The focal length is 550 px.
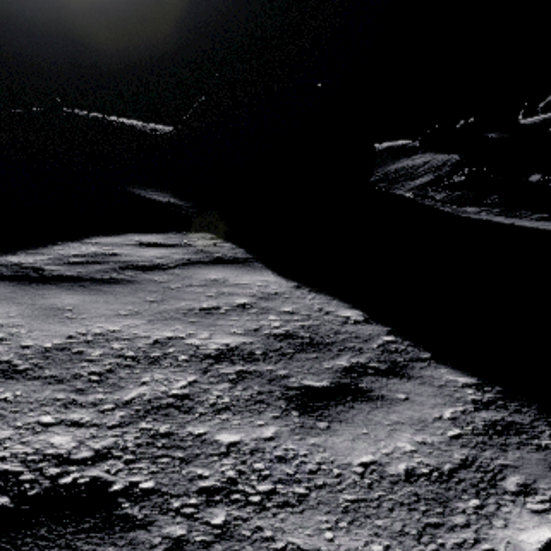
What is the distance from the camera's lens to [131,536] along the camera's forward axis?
1459 millimetres

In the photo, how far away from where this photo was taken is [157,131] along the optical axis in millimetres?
17234

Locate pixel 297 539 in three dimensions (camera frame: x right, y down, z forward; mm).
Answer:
(61, 758, 1499)

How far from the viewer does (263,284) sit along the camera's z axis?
451 centimetres

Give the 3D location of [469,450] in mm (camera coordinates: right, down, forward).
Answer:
(722, 667, 2051)

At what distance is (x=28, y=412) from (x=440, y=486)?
159 cm

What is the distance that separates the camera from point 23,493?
161 cm

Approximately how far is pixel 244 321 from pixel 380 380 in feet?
3.57

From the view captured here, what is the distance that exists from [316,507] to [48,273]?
11.8 feet

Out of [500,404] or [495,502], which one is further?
[500,404]

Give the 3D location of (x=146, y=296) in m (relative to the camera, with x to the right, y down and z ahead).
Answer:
(-0.95, 0.17, 3.96)

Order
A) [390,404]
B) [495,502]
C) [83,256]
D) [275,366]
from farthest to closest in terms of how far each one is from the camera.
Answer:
[83,256]
[275,366]
[390,404]
[495,502]

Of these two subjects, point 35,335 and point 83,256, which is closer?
point 35,335

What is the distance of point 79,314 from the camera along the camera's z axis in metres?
3.42

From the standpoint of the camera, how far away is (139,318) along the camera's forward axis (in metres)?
3.42

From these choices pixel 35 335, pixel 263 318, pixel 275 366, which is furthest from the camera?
pixel 263 318

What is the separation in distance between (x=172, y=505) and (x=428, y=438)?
3.45 ft

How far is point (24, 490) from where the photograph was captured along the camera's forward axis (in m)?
1.63

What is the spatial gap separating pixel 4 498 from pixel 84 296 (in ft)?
7.92

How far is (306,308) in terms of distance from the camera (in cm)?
386

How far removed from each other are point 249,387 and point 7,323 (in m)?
1.65

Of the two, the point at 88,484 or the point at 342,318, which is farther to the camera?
the point at 342,318

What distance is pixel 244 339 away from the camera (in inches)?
124
